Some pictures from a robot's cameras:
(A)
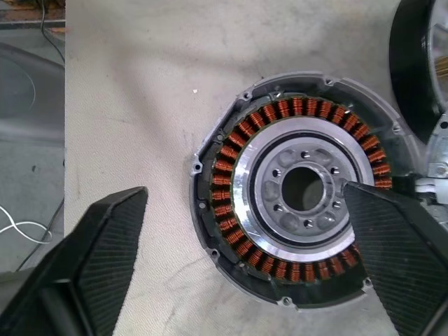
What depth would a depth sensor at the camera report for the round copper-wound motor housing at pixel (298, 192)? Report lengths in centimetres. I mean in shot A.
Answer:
About 12.0cm.
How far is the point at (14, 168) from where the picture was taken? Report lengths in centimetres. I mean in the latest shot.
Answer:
Depth: 78.2cm.
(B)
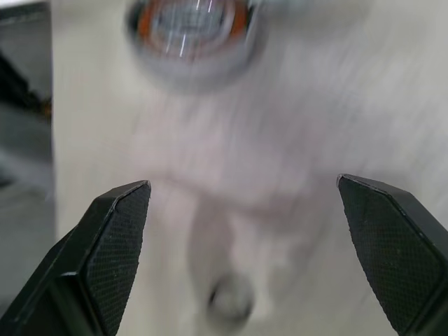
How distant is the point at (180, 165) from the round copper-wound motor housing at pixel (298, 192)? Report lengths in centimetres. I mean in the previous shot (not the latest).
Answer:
Roughly 5.7cm.
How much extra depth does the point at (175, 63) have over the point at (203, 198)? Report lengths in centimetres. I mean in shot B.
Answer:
4.2cm farther.
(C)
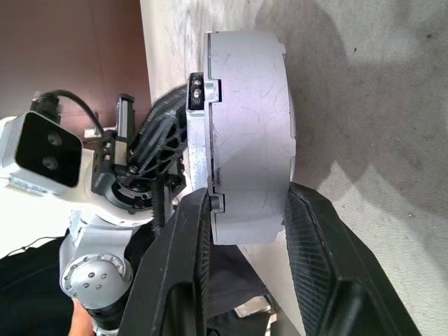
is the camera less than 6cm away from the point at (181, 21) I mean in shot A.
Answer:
No
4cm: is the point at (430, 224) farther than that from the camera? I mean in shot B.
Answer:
Yes
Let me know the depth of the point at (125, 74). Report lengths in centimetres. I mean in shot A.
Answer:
I'd say 13.4cm.
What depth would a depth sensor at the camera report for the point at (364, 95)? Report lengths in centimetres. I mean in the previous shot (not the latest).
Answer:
Approximately 18.1cm.
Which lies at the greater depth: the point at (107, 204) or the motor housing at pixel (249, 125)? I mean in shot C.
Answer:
That would be the point at (107, 204).
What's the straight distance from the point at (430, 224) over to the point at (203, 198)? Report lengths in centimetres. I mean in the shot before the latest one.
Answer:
About 10.5cm, straight-line.
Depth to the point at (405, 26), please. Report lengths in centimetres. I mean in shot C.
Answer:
Roughly 7.6cm.
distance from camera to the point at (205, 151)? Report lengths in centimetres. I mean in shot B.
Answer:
Around 16.7cm.
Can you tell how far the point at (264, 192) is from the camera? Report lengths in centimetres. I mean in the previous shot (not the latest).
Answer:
The camera is 15.2cm from the point at (264, 192).
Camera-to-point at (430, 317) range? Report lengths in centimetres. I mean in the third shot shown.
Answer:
8.7cm, roughly.
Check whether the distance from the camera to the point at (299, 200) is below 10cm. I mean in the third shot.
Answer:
Yes
